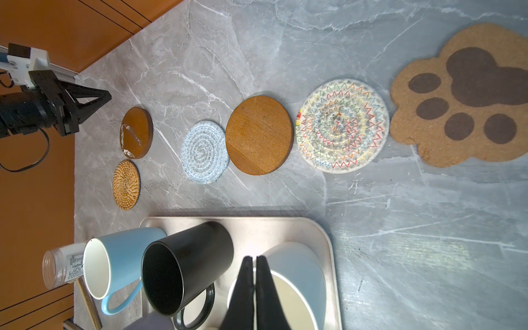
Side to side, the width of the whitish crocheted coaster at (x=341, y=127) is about 4 inches.
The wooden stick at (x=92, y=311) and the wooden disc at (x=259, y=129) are 25 inches apart.
